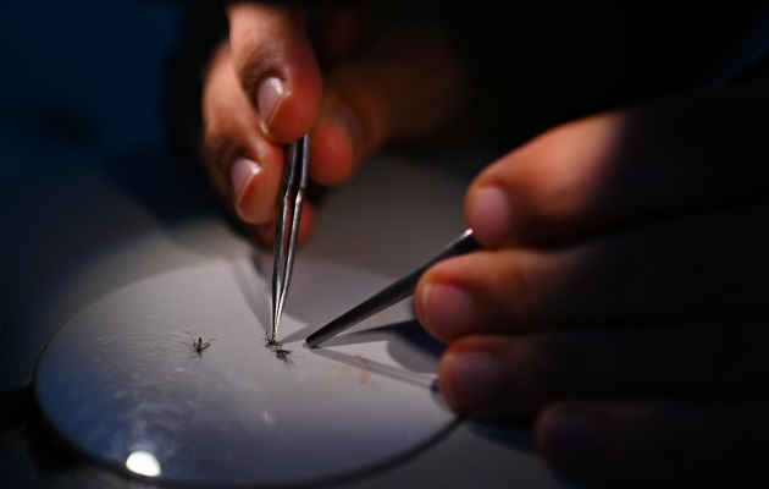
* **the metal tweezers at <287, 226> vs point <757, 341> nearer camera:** point <757, 341>
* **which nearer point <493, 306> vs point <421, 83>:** point <493, 306>
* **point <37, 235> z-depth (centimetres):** 26.7
